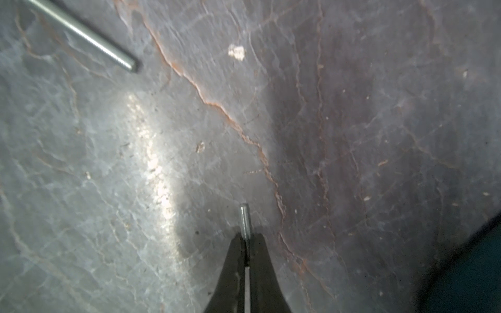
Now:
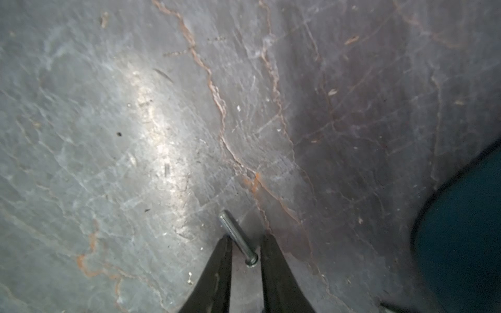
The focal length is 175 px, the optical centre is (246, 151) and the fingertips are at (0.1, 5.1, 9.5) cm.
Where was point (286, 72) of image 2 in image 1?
[334, 185]
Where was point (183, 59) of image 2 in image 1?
[258, 175]
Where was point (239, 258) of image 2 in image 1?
out of view
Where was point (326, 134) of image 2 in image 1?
[359, 229]
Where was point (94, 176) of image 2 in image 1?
[169, 267]
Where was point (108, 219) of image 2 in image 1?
[174, 302]
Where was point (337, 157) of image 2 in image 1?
[366, 245]
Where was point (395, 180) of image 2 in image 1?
[409, 261]
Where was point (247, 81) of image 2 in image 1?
[305, 191]
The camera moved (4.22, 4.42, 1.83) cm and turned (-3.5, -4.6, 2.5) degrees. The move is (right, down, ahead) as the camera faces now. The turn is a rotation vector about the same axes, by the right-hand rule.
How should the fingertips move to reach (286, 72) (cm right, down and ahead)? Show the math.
Match in image 1: (334, 185)
Lens distortion: small, but non-square pixels can throw off triangulation
Depth by eye ≈ 8.2 cm
Right of the camera ≈ 1.9 cm
Down from the camera ≈ -3.4 cm
Offset = (right, down, depth) − fingertips = (1.9, -3.4, 8.2) − (0.1, 5.1, 9.5) = (1.8, -8.5, -1.3) cm
Is that point where the fingertips would close? no
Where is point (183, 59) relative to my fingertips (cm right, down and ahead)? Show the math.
Match in image 1: (258, 175)
Lens distortion: small
Corrected for the turn = (258, 175) rotated by (3.5, 4.6, -2.5) degrees = (273, 163)
Disparity in y = 163 − 59 = 104 px
Pixels from centre = 163 − 151 = 12 px
Depth = (focal length × move down − pixels from centre × move ahead) ÷ disparity = (175 × 4.42 − 12 × 1.83) ÷ 104 = (773.5 − 21.96) ÷ 104 = 751.54 ÷ 104 = 7.2 cm
Right of the camera ≈ -2.6 cm
Down from the camera ≈ -3.6 cm
Offset = (right, down, depth) − fingertips = (-2.6, -3.6, 7.2) − (0.1, 5.1, 9.5) = (-2.7, -8.7, -2.3) cm
Is that point where the fingertips would close? no
